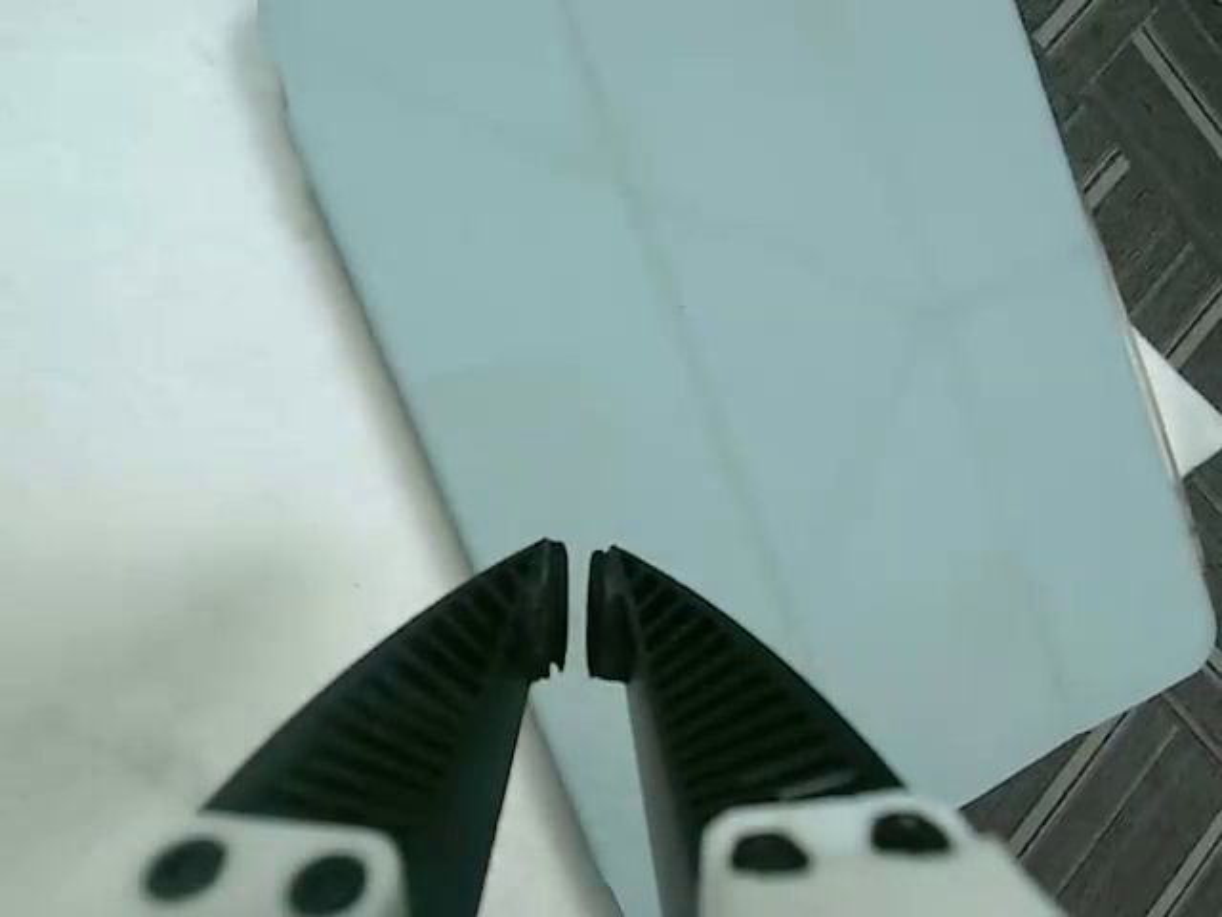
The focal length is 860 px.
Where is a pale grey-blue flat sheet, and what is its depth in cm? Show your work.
Pixel: (764, 383)
Opposite edges: (435, 466), (1092, 229)
Size in the image = sqrt((1092 - 435)^2 + (466 - 229)^2) = 698 px
Actual size ≈ 18.9 cm
Distance = focal length * actual size / size in the image = 860 * 18.9 / 698 = 23.3 cm
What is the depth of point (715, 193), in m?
0.216
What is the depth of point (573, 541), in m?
0.209
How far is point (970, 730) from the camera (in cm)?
23.4
